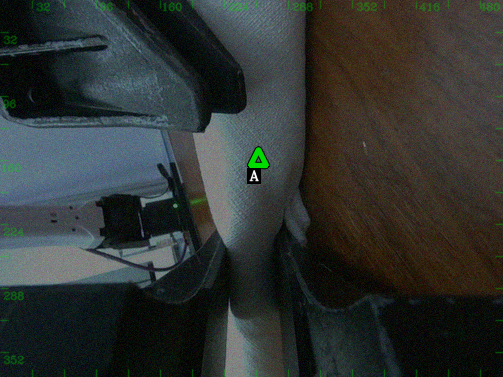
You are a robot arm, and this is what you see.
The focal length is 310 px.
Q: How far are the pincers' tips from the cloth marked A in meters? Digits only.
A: 0.049
